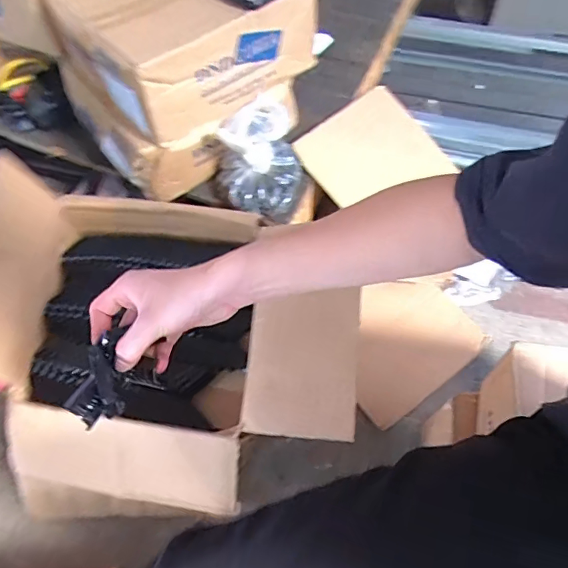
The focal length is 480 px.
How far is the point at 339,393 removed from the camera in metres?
0.533

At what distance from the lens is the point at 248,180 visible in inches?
31.81

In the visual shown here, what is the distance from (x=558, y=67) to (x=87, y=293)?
1248mm

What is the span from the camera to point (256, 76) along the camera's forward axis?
758mm

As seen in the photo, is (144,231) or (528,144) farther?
(528,144)

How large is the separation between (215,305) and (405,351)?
493mm

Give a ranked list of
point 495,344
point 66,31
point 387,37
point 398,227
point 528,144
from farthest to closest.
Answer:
point 387,37
point 528,144
point 495,344
point 66,31
point 398,227

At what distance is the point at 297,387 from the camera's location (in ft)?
1.788

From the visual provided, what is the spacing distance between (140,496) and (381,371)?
0.410 metres

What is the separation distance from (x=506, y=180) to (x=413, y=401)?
54.6 centimetres

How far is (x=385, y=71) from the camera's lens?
122.9 centimetres

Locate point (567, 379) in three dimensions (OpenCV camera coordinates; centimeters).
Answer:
(32.7, 11.0, 55.8)

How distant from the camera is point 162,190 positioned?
2.758 ft

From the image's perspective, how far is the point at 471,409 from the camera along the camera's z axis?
678 mm

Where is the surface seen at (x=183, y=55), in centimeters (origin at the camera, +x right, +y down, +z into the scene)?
(-13.9, -31.6, 66.8)

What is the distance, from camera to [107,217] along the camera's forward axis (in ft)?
2.414

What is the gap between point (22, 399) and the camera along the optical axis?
604 mm

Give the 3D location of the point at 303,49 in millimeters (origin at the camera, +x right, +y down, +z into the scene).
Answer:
(32, -380, 785)

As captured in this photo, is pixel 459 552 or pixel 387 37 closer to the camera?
pixel 459 552

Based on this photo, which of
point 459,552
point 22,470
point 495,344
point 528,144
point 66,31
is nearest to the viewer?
point 459,552

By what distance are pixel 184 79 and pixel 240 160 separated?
0.151 m

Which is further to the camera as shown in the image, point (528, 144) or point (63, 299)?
point (528, 144)

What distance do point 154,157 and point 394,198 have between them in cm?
47.2
